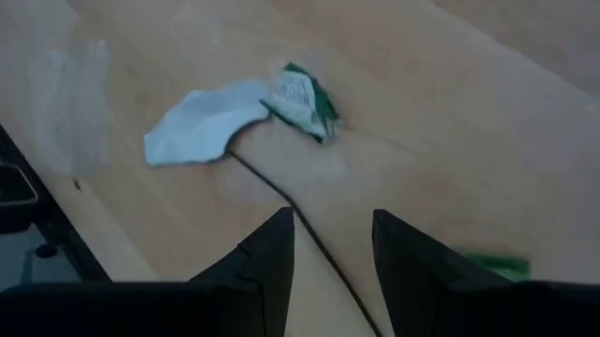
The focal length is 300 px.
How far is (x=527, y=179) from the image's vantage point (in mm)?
130

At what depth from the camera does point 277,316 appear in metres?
0.074

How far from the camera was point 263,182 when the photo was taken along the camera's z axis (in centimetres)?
17.2

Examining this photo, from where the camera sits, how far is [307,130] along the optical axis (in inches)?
5.97

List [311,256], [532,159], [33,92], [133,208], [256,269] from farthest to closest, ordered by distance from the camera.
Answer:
[33,92], [133,208], [311,256], [532,159], [256,269]

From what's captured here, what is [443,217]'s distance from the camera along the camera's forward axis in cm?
14.0

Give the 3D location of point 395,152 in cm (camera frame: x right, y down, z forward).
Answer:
(4.5, -0.9, 14.9)

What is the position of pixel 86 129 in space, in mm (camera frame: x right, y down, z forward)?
(-159, -30, 222)

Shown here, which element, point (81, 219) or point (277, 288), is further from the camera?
point (81, 219)

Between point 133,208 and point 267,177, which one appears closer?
point 267,177

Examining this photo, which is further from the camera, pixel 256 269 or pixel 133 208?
pixel 133 208

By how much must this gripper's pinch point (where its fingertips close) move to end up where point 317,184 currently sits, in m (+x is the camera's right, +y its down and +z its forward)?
(-0.003, -0.011, 0.052)

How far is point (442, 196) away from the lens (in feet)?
0.462

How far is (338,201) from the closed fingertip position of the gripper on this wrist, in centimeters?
4.8

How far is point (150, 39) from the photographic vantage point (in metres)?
0.206

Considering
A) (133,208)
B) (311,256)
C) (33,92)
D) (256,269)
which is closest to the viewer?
(256,269)

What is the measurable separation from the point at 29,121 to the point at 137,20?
0.424ft

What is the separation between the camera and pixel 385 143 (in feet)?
0.494

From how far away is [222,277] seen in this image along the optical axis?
6.1 centimetres

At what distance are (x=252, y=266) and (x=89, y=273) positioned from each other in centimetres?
21.1

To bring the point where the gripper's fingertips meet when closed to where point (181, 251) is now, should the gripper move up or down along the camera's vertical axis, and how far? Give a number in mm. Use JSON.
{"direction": "down", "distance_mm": 32}

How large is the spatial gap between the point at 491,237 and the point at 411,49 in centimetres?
9.5

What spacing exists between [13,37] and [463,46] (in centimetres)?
34.7

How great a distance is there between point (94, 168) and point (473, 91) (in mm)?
244

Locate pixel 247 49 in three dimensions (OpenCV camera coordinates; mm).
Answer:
(-33, -72, 180)

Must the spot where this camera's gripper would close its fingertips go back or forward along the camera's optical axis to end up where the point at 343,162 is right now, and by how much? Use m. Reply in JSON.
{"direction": "forward", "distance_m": 0.048}

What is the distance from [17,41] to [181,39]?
0.572 feet
